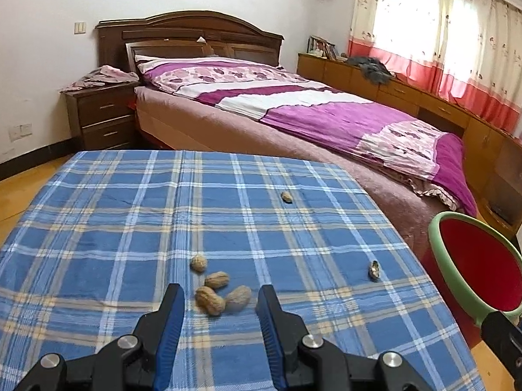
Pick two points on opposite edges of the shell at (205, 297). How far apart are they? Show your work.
Real span ~ 3.1 cm
Edges: (196, 290), (222, 312)
Span in the image = sqrt((222 - 196)**2 + (312 - 290)**2) = 34 px
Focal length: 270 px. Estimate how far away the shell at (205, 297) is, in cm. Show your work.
Depth = focal length * real span / span in the image = 270 * 3.1 / 34 = 24.6 cm
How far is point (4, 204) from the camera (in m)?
1.239
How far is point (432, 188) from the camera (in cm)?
63.1
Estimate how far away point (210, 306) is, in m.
0.231
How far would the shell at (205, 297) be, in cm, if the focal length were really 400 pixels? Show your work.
Depth = focal length * real span / span in the image = 400 * 3.1 / 34 = 36.5 cm
